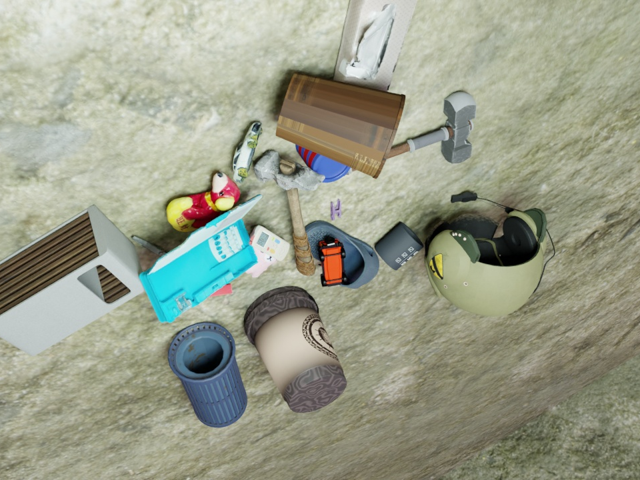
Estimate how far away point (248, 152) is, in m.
0.981
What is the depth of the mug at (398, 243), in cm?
132.4
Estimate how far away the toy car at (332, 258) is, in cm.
119.8
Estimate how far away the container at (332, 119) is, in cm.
93.4
